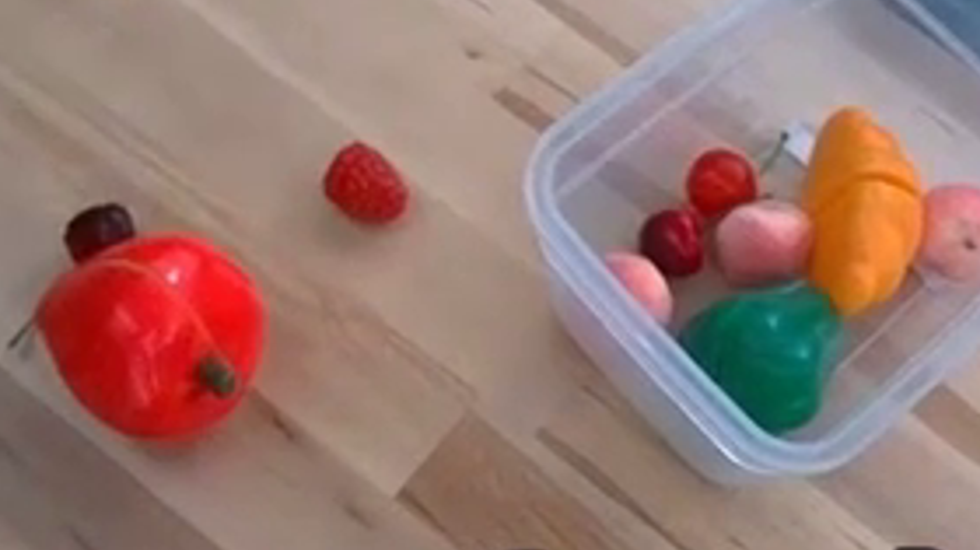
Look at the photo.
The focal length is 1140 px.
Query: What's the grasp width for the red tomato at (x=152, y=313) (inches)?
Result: 2.3
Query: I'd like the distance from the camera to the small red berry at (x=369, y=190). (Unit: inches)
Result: 14.6
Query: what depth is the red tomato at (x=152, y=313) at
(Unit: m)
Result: 0.311
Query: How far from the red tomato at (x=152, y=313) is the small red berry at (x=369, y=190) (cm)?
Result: 8.8
